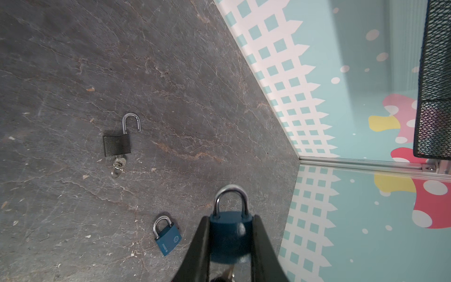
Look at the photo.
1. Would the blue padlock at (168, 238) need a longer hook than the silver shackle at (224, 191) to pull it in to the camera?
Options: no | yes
yes
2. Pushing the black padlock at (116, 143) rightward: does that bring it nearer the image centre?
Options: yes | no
yes
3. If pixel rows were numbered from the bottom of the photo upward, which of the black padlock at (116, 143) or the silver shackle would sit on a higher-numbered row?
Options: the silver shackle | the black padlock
the black padlock
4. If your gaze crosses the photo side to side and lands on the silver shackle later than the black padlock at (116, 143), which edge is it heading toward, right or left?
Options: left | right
right
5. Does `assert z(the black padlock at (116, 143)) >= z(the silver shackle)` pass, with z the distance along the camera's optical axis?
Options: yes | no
yes
